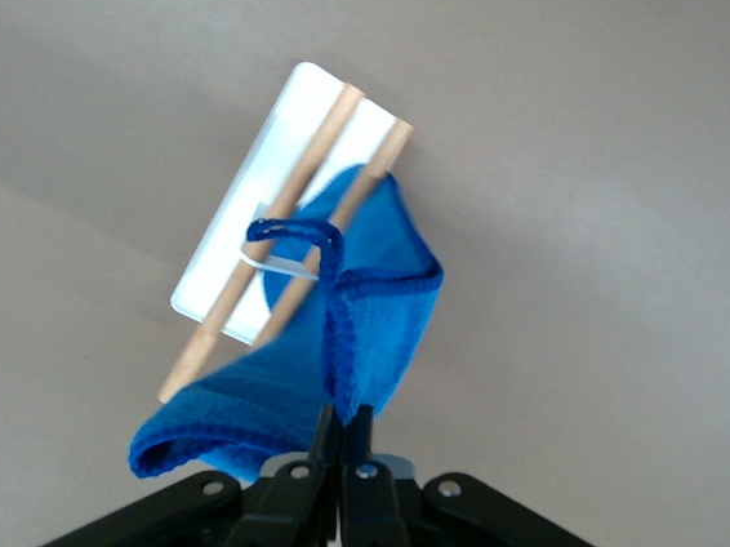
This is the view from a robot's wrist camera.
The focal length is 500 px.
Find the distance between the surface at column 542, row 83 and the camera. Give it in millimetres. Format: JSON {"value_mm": 419}
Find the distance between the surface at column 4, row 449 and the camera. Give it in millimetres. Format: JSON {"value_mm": 480}
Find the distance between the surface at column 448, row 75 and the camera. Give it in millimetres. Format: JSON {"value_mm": 408}
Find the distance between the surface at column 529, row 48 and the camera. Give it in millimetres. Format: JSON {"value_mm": 408}
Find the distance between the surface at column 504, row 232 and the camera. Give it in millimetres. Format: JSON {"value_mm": 464}
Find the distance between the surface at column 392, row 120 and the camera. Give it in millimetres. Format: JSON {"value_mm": 411}
